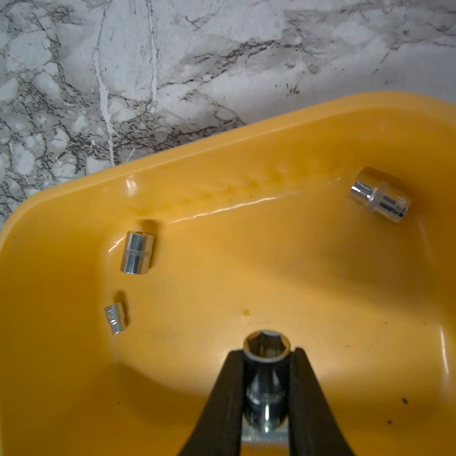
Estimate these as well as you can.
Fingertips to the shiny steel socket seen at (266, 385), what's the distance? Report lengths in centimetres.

1.7 centimetres

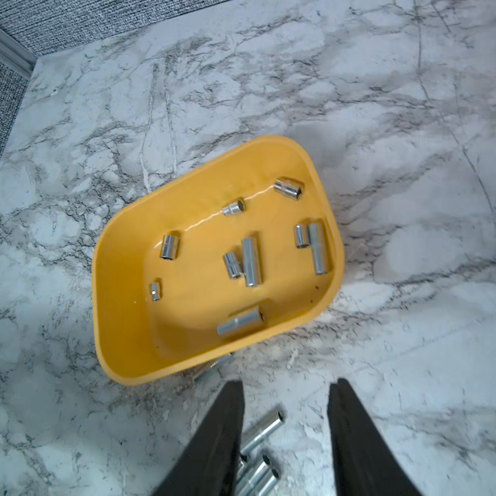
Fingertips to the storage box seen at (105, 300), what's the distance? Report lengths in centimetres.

26.0 centimetres

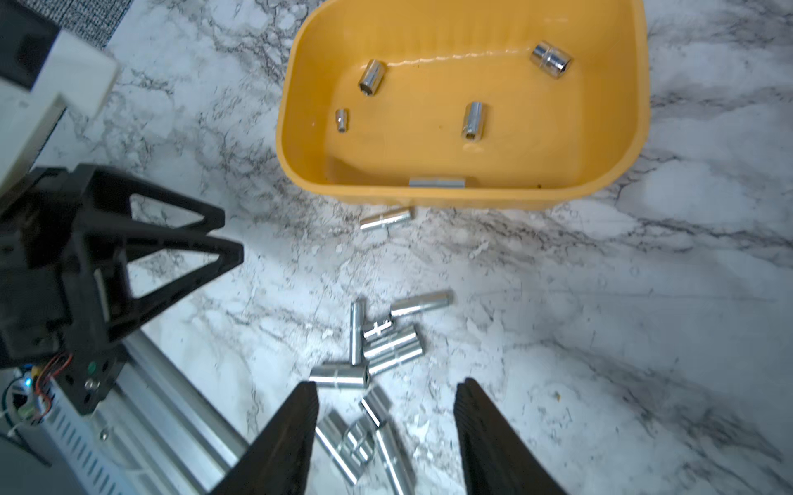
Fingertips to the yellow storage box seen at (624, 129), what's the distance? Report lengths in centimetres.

19.2 centimetres

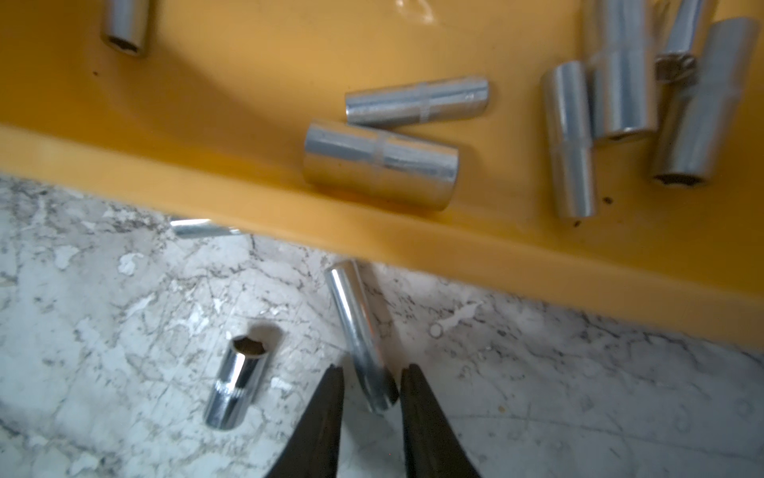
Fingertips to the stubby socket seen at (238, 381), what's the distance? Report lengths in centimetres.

4.7 centimetres

